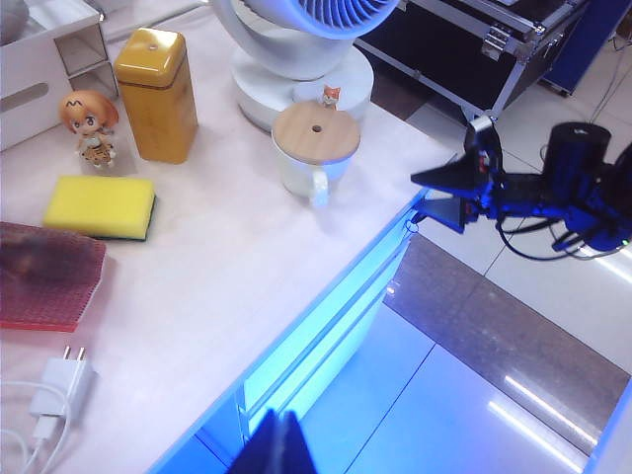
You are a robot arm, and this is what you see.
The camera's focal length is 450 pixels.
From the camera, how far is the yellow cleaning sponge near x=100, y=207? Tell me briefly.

Depth: 489mm.

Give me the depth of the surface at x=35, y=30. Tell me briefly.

The depth is 508mm.

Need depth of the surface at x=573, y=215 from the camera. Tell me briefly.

Around 520mm.

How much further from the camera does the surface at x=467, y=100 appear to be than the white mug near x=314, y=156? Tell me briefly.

Looks like 1248mm.

